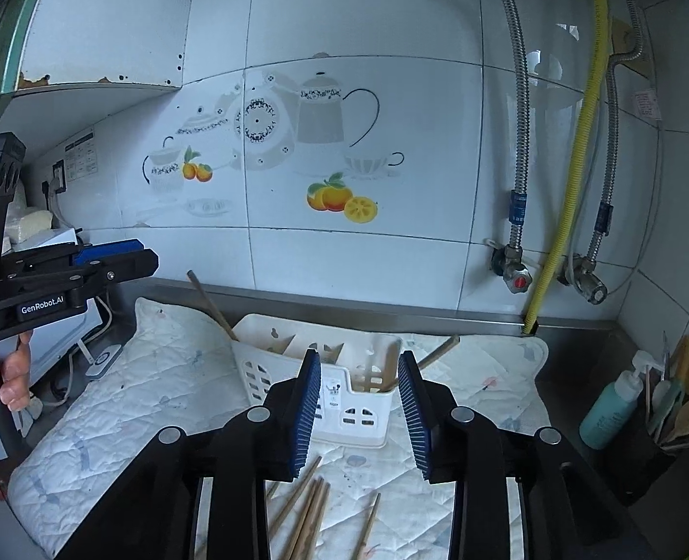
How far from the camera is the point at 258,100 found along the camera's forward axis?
0.36 metres

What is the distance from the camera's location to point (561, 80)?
258 mm

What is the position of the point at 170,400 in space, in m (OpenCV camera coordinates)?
(-0.277, 0.188, 0.388)

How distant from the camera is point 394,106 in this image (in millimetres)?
335

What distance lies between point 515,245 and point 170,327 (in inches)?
24.27

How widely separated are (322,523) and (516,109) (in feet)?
1.79

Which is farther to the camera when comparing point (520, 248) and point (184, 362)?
point (184, 362)

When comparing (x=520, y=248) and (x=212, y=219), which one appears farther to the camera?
(x=212, y=219)

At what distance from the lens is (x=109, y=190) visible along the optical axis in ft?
1.56

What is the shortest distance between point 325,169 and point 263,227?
0.434 feet

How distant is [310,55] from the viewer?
321mm

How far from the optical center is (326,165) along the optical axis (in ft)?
1.27

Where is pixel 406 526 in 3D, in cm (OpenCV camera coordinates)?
(6.3, 26.4, 23.5)

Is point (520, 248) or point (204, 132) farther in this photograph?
point (204, 132)

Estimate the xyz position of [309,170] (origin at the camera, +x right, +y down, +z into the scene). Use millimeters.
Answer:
(-50, -151, 394)

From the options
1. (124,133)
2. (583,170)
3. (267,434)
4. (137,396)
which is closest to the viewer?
(267,434)

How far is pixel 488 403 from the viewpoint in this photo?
39.2cm

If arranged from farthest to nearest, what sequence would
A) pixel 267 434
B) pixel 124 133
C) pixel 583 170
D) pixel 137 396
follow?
pixel 124 133
pixel 137 396
pixel 583 170
pixel 267 434

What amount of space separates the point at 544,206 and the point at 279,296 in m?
0.43

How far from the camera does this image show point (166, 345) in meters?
0.51

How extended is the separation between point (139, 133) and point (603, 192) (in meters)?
0.76

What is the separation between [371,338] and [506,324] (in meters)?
0.22

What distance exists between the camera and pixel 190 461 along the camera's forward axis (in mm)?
62
